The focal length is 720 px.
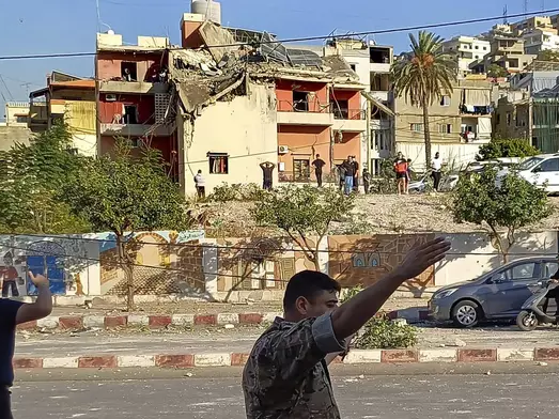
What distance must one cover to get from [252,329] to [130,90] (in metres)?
32.5

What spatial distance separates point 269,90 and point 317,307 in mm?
39737

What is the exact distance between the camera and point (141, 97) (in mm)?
47507

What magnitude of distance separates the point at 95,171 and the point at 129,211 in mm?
2285

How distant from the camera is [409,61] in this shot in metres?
52.8

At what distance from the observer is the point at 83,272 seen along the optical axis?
860 inches

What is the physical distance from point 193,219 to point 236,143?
14183 millimetres

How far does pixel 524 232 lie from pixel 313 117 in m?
23.3

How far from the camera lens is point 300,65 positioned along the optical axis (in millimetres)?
45686

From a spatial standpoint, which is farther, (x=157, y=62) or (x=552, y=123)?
(x=552, y=123)

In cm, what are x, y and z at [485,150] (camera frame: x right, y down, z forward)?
(1631, -469, 5729)

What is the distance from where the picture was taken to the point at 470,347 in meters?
11.8

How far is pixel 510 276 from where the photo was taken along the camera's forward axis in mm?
16035

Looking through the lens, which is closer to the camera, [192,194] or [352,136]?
[192,194]

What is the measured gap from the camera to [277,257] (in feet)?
74.6

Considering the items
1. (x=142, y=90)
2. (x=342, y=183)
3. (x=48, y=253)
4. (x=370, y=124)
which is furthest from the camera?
(x=370, y=124)

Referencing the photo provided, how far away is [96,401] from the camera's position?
29.8 feet

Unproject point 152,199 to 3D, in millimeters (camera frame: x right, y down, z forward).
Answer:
(-3527, -282, 19927)

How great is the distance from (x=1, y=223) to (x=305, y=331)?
24002 millimetres

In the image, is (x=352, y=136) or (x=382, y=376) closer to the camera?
(x=382, y=376)

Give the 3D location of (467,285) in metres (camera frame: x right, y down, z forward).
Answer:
(4.22, 1.71, 16.23)

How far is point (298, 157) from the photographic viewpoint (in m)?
45.3

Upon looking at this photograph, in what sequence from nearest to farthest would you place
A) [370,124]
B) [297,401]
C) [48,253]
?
[297,401]
[48,253]
[370,124]
